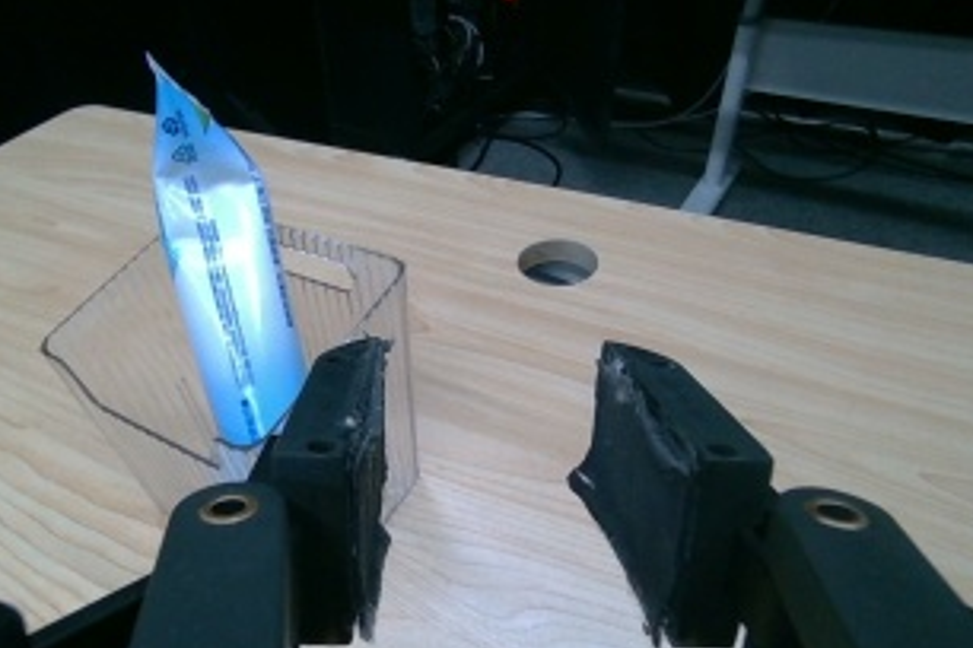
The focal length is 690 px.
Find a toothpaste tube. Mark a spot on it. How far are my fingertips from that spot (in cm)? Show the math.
Where the fingertips would meet: pixel (489, 414), depth ≈ 11.2 cm
Toothpaste tube: pixel (214, 208), depth ≈ 26.1 cm
Forward = object depth − fingertip depth = 26.1 − 11.2 = 14.9 cm
Right of the fingertips ≈ -9.2 cm
Down from the fingertips ≈ -7.0 cm
Straight-line distance = √(forward² + right² + down²) = √(14.9² + (-9.2)² + (-7.0)²) = 18.9 cm
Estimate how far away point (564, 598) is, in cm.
27.3
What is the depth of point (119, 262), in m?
0.48
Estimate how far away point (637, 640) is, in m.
0.26
